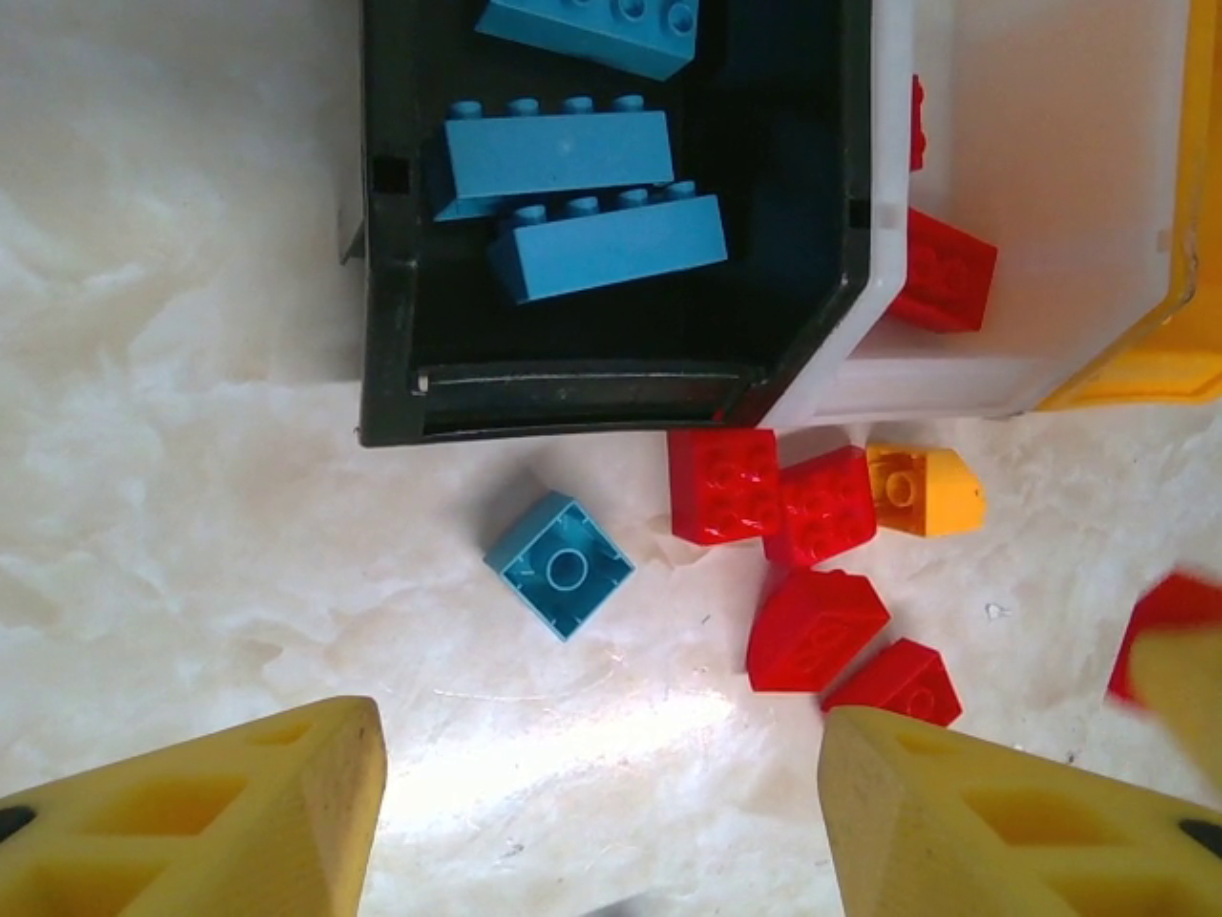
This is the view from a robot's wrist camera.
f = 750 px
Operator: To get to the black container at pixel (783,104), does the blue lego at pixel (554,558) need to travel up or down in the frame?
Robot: up
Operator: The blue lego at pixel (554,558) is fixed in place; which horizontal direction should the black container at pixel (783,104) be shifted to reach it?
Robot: left
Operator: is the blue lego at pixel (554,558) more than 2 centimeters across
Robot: yes
